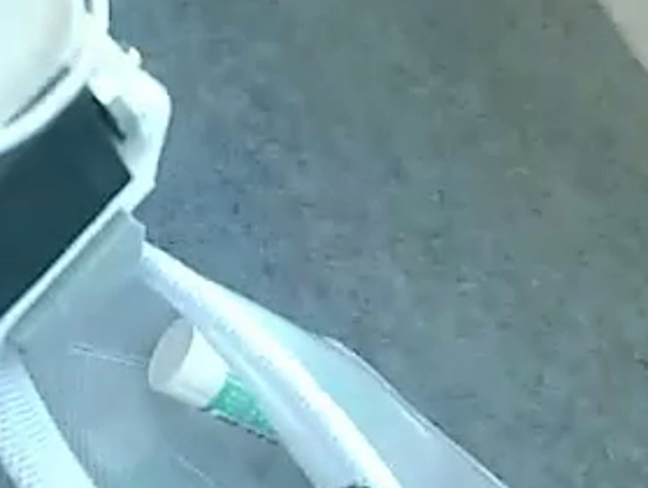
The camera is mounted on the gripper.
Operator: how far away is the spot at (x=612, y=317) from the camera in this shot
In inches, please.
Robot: approximately 17.7 in
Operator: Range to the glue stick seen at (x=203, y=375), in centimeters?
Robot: approximately 24.3 cm
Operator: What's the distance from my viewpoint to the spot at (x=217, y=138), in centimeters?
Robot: approximately 48.6 cm
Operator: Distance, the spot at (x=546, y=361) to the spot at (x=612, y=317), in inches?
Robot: approximately 1.9 in
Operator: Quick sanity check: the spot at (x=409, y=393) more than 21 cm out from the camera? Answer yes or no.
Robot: yes
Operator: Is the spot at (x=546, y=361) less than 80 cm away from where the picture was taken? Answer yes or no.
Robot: yes
